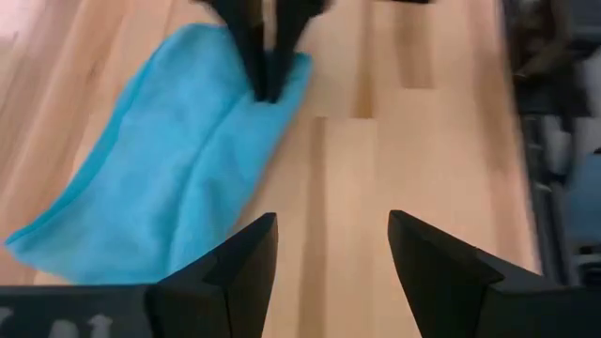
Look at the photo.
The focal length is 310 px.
**Checking: how far is the surface at (x=328, y=170) from my camera right now? [centimeters] Format: JSON**
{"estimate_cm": 21.2}

**Report the depth value at the surface at (x=424, y=66). [centimeters] Format: JSON**
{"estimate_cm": 23.3}

**Report the depth value at the surface at (x=509, y=39). [centimeters] Format: JSON**
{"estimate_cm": 22.8}

**what is distance of the surface at (x=502, y=150) to the camera
[centimeters] Format: JSON**
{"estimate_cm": 20.8}

